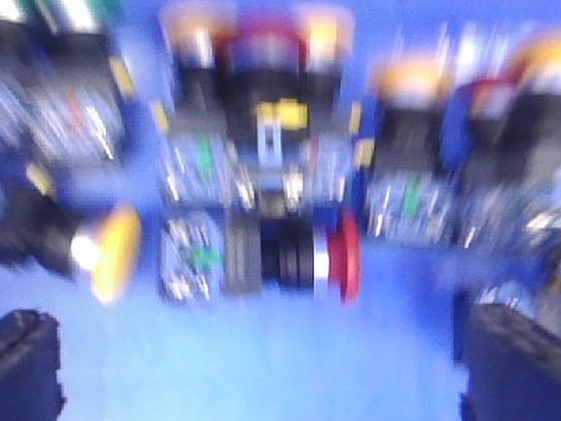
### Is the spot at <536, 375> less than 8 inches from the camera? Answer yes or no.
yes

### Is the spot at <182, 374> less than 30 inches from the camera? Answer yes or no.
yes

### Is the spot at <427, 10> less than 22 inches from the camera? Answer yes or no.
yes

### Is the spot at <27, 251> less than 7 inches from the camera? Answer yes or no.
no

### Is the spot at <84, 328> less than 20 inches from the camera? Answer yes or no.
yes

### Is the spot at <249, 152> less than 20 inches from the camera? Answer yes or no.
yes

### The spot at <327, 209> — depth? Report lengths in inches. Reply in plain English.
10.8 inches.

### Tell me the distance between the spot at <249, 152> and the spot at <427, 10>. Report lengths in inches. Reply in plain English.
I'd say 4.1 inches.

